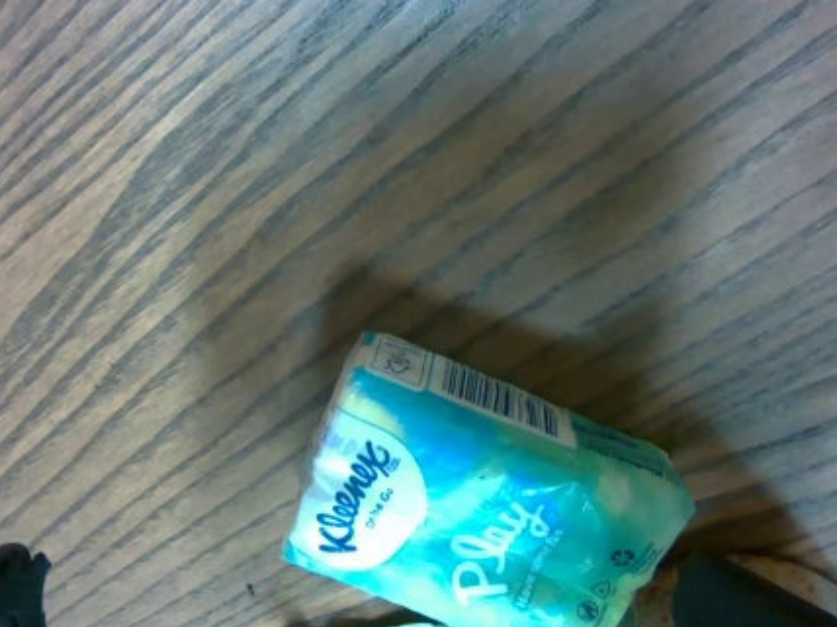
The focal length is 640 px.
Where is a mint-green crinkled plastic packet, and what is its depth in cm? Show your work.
Pixel: (489, 510)
Opposite edges: (315, 438), (647, 575)
Apparent size = √((647 − 315)² + (575 − 438)²) = 359 px
Real size ≈ 7.4 cm
Depth = focal length × real size ÷ apparent size = 640 × 7.4 ÷ 359 = 13.2 cm
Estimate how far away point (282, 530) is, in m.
0.17
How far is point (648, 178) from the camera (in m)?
0.12
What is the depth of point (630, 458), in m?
0.13
